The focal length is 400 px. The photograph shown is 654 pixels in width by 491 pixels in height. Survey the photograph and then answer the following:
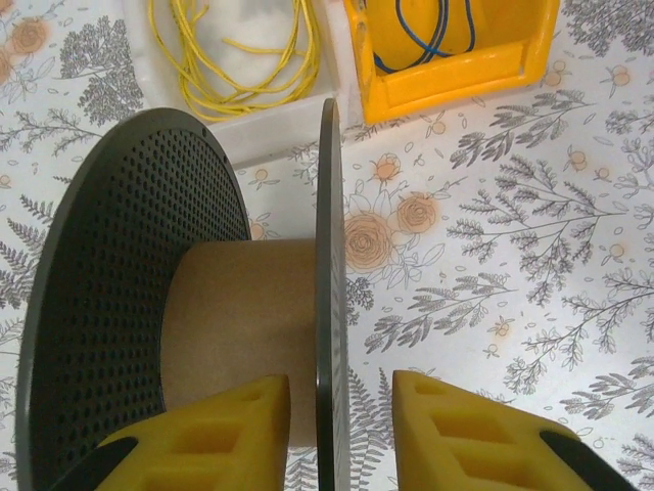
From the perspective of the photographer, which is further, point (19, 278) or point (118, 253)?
point (19, 278)

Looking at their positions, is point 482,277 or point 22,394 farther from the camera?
point 482,277

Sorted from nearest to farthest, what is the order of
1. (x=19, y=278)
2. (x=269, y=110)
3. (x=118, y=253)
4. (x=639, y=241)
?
(x=118, y=253)
(x=269, y=110)
(x=639, y=241)
(x=19, y=278)

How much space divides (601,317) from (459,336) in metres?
0.096

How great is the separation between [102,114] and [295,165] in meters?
0.156

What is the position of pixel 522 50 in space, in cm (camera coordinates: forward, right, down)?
(24.5, 12.0, -12.1)

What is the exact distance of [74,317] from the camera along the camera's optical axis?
9.8 centimetres

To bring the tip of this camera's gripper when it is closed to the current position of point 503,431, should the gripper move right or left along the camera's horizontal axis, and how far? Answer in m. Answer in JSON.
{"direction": "right", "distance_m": 0.027}

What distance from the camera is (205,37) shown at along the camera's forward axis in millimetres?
300

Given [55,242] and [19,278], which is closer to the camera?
[55,242]

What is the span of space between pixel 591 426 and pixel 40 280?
12.36 inches

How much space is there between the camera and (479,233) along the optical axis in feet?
0.909

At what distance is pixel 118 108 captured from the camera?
11.90 inches

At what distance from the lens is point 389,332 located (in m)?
0.274

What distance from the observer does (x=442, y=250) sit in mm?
277

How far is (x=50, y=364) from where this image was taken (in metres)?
0.090

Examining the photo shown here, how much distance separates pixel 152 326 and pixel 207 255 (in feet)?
0.116

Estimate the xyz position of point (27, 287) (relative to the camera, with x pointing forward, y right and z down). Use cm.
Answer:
(29.3, -22.5, 3.1)

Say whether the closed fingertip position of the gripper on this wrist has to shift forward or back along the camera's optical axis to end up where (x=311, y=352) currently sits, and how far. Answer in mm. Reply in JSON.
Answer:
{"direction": "forward", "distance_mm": 39}

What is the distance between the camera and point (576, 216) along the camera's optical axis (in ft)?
0.900

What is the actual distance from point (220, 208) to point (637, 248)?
0.903 ft

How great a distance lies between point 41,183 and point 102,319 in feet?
0.843

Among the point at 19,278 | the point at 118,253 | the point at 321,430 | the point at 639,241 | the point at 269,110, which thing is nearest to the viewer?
the point at 321,430

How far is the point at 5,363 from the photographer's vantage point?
28.8 cm

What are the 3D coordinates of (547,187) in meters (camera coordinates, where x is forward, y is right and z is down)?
(0.277, 0.152, -0.041)

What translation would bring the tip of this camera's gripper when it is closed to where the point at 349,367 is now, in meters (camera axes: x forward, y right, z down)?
(0.180, 0.012, 0.049)

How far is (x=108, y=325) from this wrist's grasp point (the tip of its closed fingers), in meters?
0.067
